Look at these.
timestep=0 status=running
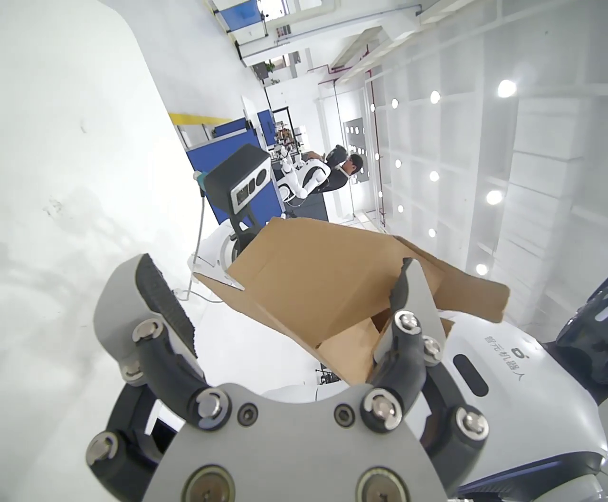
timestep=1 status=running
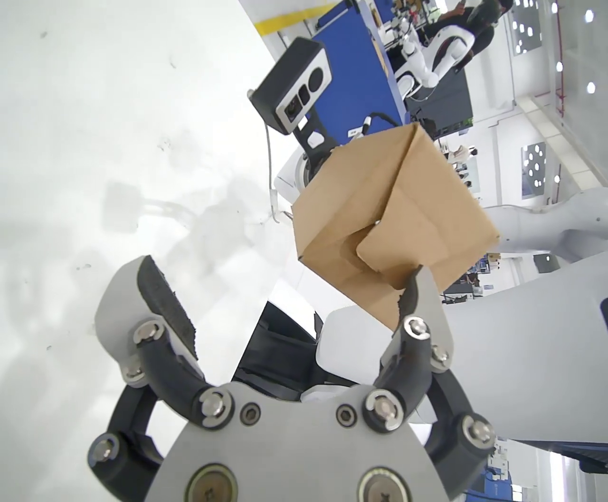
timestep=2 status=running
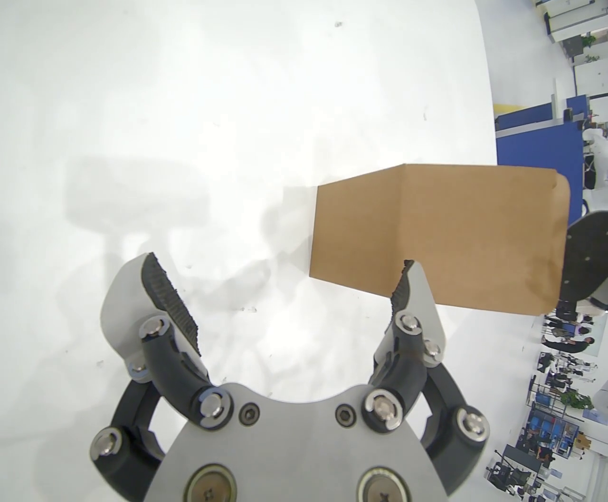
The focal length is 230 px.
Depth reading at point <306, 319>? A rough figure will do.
Around 0.2 m.
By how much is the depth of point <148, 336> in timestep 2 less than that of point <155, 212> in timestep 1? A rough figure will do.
0.2 m.
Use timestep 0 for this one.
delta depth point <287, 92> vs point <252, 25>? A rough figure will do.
Around 1.7 m.
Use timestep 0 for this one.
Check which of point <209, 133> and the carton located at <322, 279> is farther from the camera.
Point <209, 133>.
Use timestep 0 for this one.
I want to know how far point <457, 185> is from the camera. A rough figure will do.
Around 4.6 m.
